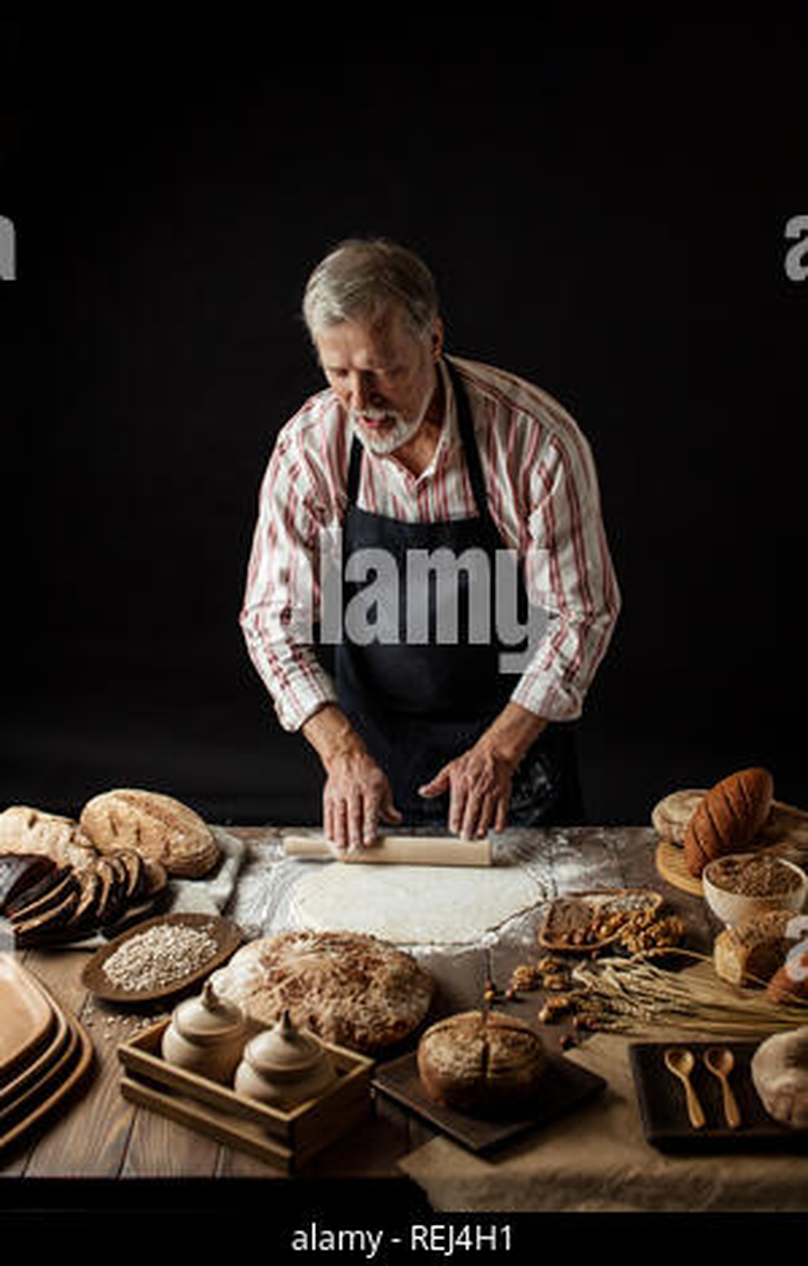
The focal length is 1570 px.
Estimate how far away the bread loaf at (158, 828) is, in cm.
333.2
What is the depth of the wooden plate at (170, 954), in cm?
289.5
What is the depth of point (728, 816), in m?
3.174
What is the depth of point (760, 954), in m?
2.793
